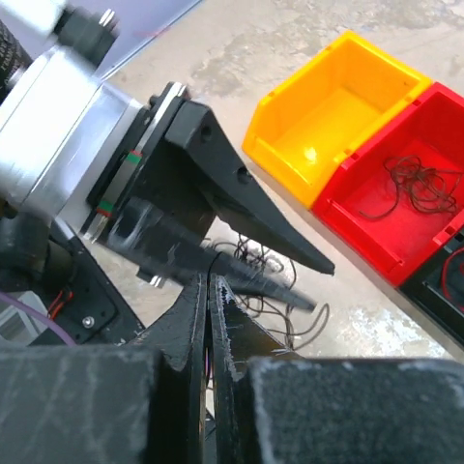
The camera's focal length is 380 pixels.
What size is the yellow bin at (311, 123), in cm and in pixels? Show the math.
Actual size ~ 18.1 cm
Edges: (268, 171), (384, 52)
Size in the image = sqrt((384 - 268)**2 + (171 - 52)**2) = 166 px
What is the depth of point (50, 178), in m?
0.10
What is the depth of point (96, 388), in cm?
3.1
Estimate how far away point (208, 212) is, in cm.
21.7
